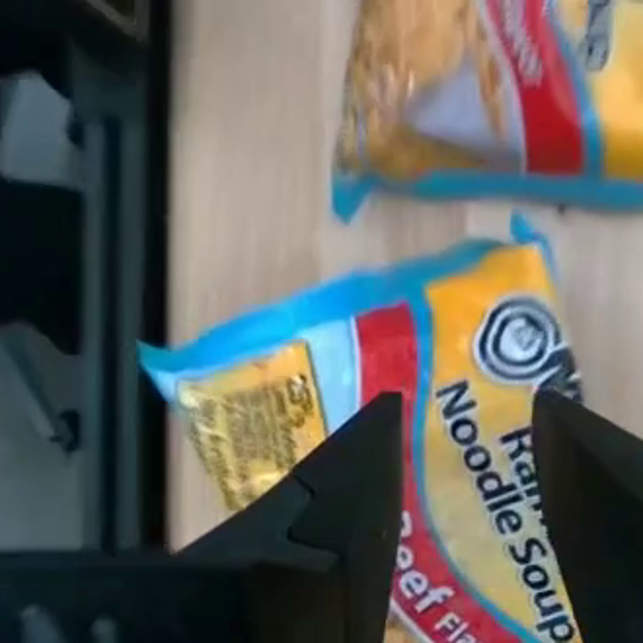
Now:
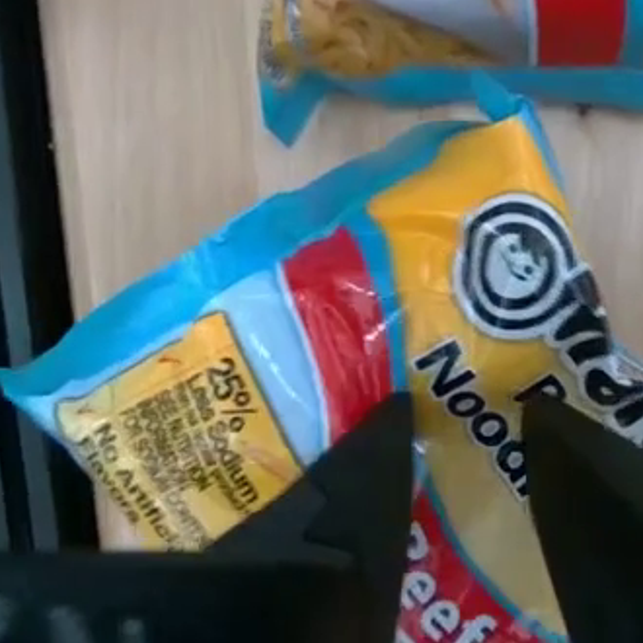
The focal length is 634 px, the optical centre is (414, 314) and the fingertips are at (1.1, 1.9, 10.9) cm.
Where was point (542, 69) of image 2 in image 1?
[530, 178]
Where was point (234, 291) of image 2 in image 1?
[317, 328]
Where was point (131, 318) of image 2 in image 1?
[243, 333]
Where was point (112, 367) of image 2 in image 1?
[222, 362]
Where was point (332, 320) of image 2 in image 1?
[381, 360]
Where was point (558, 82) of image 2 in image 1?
[541, 188]
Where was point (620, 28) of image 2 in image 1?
[580, 153]
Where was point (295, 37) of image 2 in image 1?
[361, 150]
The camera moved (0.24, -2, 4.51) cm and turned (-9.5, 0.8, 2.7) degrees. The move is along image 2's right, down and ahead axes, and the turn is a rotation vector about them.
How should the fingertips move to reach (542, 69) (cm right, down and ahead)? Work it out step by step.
In image 1: (530, 178)
Lens distortion: small
With the camera's turn undone = (530, 178) rotated by (9.5, -0.8, -2.7) degrees = (517, 58)
Disparity in x = 517 - 542 = -25 px
Pixels from centre = 517 - 414 = 103 px
Depth = (focal length × move right - pixels from centre × move ahead) / disparity = (634 × 0.24 - 103 × 4.51) / (-25) = (152.16 - 464.53) / (-25) = -312.37 / (-25) = 12.5 cm
Right of the camera = (x - centre x) × depth / focal length = (542 - 414) × 12.5 / 634 = 2.5 cm
Down from the camera = (y - centre y) × depth / focal length = (69 - 314) × 12.5 / 634 = -4.8 cm
Offset = (right, down, depth) - fingertips = (2.5, -4.8, 12.5) - (1.1, 1.9, 10.9) = (1.4, -6.7, 1.6) cm
Would the fingertips close on that exact spot? no
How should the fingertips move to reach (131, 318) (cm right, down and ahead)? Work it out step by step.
In image 1: (243, 333)
Lens distortion: small
With the camera's turn undone = (243, 333) rotated by (9.5, -0.8, -2.7) degrees = (231, 236)
Disparity in x = 231 - 131 = 100 px
Pixels from centre = 231 - 414 = -183 px
Depth = (focal length × move right - pixels from centre × move ahead) / disparity = (634 × 0.24 - (-183) × 4.51) / 100 = (152.16 - (-825.33)) / 100 = 977.49 / 100 = 9.8 cm
Right of the camera = (x - centre x) × depth / focal length = (131 - 414) × 9.8 / 634 = -4.4 cm
Down from the camera = (y - centre y) × depth / focal length = (318 - 314) × 9.8 / 634 = 0.1 cm
Offset = (right, down, depth) - fingertips = (-4.4, 0.1, 9.8) - (1.1, 1.9, 10.9) = (-5.5, -1.8, -1.1) cm
Would the fingertips close on that exact spot? no
